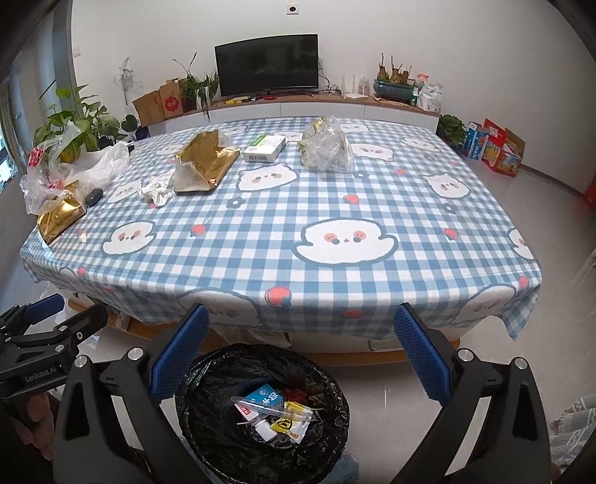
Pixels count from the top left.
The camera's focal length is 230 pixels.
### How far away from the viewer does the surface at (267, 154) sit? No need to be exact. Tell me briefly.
The camera is separated from the surface at (267, 154) by 41 cm.

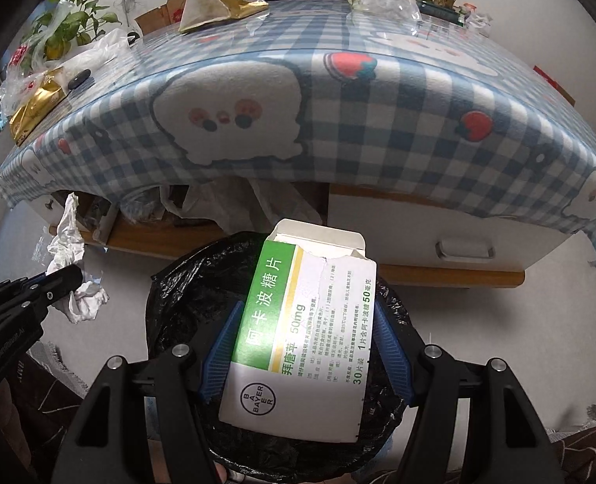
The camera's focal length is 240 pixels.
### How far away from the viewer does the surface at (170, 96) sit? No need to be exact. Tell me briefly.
The camera is separated from the surface at (170, 96) by 11 cm.

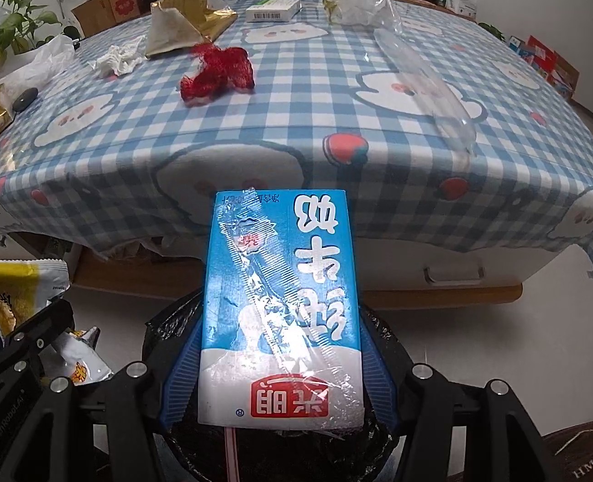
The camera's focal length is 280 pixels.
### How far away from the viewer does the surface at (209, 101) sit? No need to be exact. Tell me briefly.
The camera is separated from the surface at (209, 101) by 19 cm.

